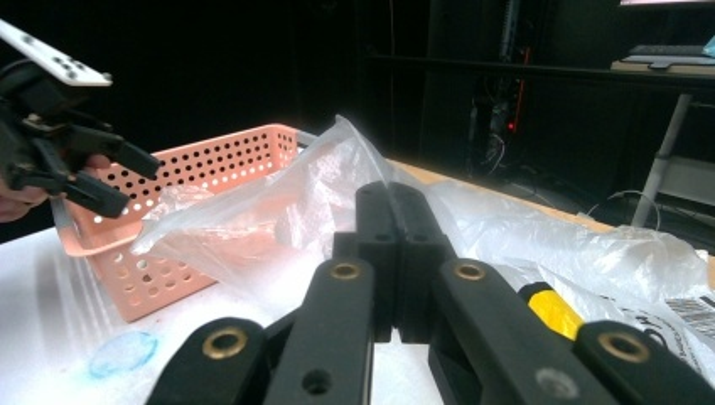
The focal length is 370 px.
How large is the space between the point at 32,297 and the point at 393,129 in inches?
53.22

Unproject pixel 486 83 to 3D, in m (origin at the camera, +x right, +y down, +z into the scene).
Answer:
(0.668, -0.611, 1.885)

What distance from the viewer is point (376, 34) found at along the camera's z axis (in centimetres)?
145.6

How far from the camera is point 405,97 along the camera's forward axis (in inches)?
58.69

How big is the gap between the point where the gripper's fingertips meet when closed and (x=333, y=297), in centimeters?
5.0

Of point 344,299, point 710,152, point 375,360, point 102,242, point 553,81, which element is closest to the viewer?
point 344,299

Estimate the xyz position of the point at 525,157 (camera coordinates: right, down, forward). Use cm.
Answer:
(89.8, -23.6, 195.0)

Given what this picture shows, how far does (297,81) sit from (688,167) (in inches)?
57.17

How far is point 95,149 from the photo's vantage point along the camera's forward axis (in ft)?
1.14

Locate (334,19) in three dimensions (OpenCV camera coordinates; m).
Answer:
(-0.085, -0.696, 1.393)

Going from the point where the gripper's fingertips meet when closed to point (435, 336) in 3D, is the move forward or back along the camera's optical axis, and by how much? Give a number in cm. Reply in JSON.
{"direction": "back", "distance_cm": 3.3}

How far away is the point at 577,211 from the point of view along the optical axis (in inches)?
63.82

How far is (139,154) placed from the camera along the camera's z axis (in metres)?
0.38

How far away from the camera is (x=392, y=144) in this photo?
157.9 centimetres

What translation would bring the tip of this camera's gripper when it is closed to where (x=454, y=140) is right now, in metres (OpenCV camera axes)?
(0.435, -0.285, 1.557)

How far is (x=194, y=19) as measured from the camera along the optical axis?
1.08 meters

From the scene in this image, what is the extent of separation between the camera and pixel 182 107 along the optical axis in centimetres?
113.9

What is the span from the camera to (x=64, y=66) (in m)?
0.28

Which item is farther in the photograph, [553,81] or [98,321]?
[553,81]

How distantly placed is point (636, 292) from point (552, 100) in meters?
1.71

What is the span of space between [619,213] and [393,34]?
1.21m

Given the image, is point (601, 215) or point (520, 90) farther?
point (520, 90)

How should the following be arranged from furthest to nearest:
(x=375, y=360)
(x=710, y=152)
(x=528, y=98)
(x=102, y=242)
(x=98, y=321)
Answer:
(x=528, y=98) > (x=710, y=152) > (x=102, y=242) > (x=98, y=321) > (x=375, y=360)

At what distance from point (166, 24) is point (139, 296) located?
3.232 feet

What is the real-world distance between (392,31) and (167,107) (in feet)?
2.86

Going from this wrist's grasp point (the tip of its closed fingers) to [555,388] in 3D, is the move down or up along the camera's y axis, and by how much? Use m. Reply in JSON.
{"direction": "down", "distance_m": 0.017}

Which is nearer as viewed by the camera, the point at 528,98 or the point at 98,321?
the point at 98,321
